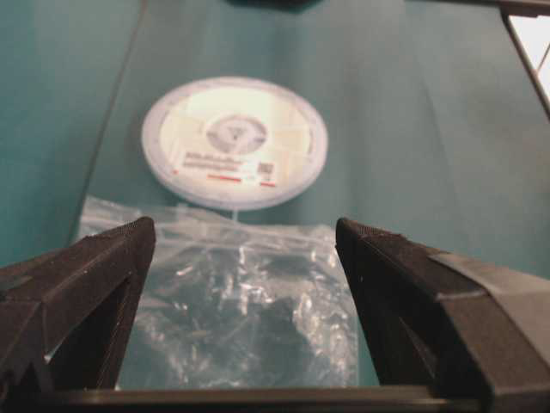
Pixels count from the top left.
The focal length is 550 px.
Comparing point x=276, y=192 with point x=443, y=113, the object at greater depth is point x=443, y=113.
Comparing point x=155, y=87 with point x=130, y=384, the object at greater depth is point x=155, y=87.
Comparing point x=275, y=46 with point x=138, y=374, the object at greater depth is point x=275, y=46.
